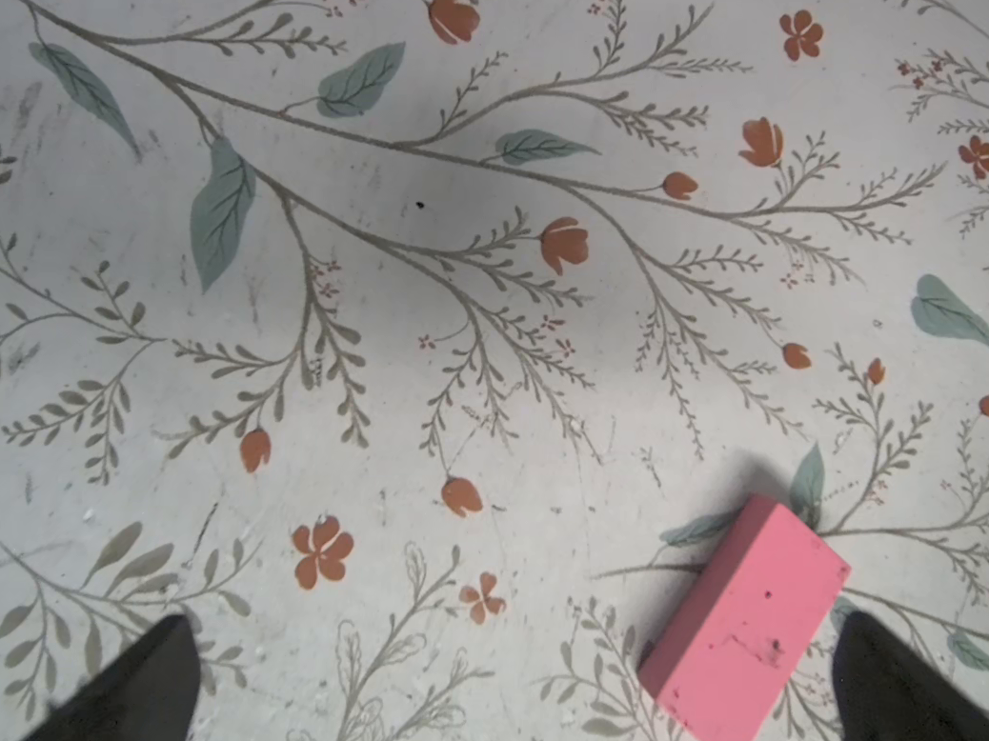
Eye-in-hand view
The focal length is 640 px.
- What's the end-to-end length of the pink block at (726, 655)?
A. 0.214 m B. 0.112 m C. 0.059 m D. 0.031 m
- C.
